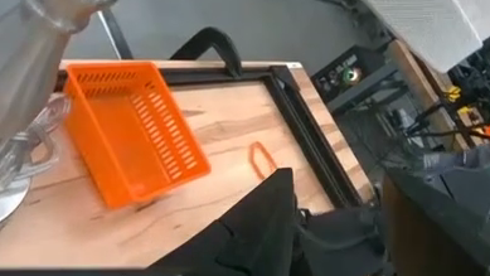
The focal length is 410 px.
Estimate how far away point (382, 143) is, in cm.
281.5
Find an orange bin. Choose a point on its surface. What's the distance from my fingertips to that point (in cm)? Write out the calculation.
Where the fingertips would meet: at (342, 183), depth ≈ 11.0 cm
Orange bin: at (135, 141), depth ≈ 47.7 cm
Ahead = object depth - fingertip depth = 47.7 - 11.0 = 36.7 cm
Right of the fingertips ≈ -20.9 cm
Down from the fingertips ≈ 1.6 cm
Total distance = √(ahead² + right² + down²) = √(36.7² + (-20.9)² + 1.6²) = 42.3 cm
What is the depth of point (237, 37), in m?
2.570
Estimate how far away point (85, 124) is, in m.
0.396
